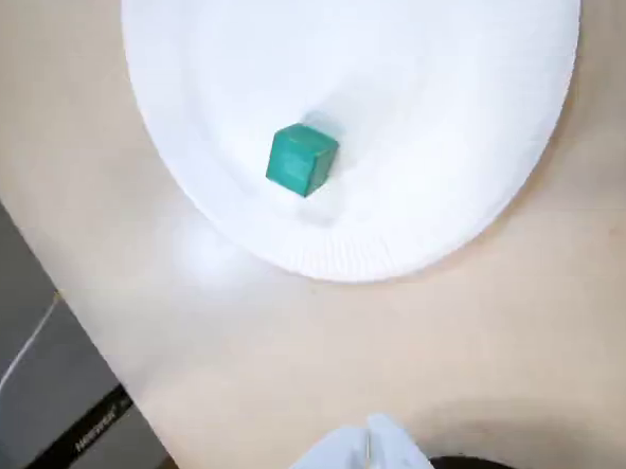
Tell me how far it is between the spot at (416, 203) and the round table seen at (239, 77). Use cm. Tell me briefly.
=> I can't see the round table here.
Give the pixel coordinates of the plate.
=> (443, 116)
Work out how far the spot at (447, 299) is from the camera's viewpoint. Use cm. Tell me briefly.
=> Its depth is about 19.3 centimeters.
